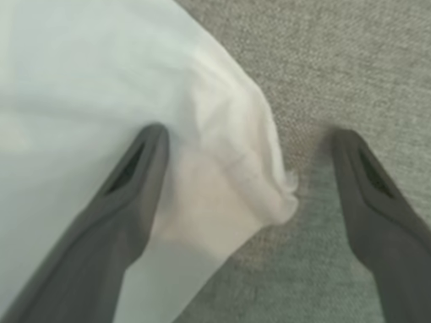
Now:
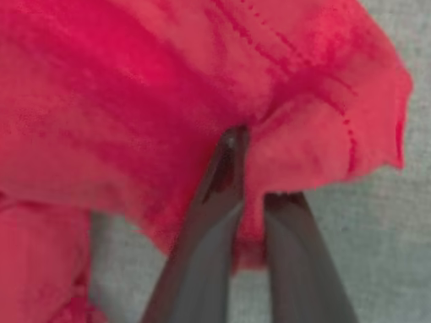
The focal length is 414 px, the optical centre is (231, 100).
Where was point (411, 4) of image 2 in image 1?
out of view
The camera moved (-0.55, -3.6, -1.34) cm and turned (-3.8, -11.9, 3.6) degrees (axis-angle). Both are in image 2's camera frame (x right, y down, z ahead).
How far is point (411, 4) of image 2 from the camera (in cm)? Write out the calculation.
In image 1: out of view, so can't triangulate
Estimated depth: about 9.5 cm
